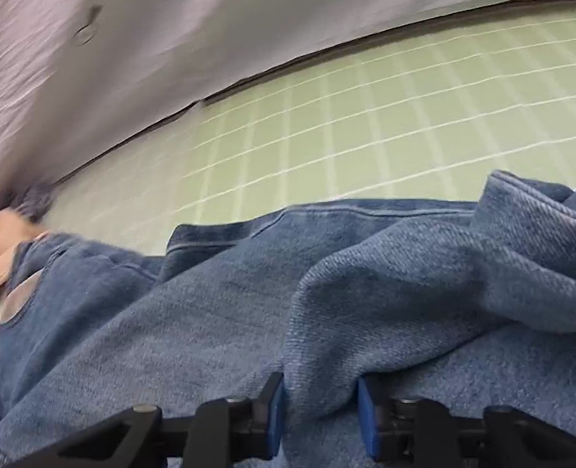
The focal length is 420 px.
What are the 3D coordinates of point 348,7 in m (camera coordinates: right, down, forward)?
(0.056, -0.237, 0.384)

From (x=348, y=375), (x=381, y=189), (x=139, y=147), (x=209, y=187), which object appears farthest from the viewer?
(x=139, y=147)

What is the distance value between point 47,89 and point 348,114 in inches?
15.13

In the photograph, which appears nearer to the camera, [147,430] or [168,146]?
[147,430]

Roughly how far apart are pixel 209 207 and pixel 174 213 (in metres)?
0.042

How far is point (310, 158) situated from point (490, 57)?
190 millimetres

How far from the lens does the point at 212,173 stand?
0.381 metres

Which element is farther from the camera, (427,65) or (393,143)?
(427,65)

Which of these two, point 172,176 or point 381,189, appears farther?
point 172,176

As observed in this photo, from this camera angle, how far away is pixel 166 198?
0.394 m

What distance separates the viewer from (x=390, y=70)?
1.194 ft

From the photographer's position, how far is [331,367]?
12.3 centimetres

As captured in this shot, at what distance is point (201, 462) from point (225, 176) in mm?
319

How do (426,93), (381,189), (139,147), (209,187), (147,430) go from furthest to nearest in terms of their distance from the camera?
(139,147) → (209,187) → (426,93) → (381,189) → (147,430)

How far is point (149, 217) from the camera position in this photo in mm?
389

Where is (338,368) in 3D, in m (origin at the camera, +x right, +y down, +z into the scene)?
(0.015, 0.041, 0.123)

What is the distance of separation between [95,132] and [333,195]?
15.22 inches

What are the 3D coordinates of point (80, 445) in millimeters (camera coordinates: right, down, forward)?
(-44, 42, 71)

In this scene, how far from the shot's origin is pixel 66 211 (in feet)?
1.653

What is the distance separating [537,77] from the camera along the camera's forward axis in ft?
0.911

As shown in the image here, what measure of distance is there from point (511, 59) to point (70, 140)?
21.37 inches

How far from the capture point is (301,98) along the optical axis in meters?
0.395

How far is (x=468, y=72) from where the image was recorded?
31.7 cm
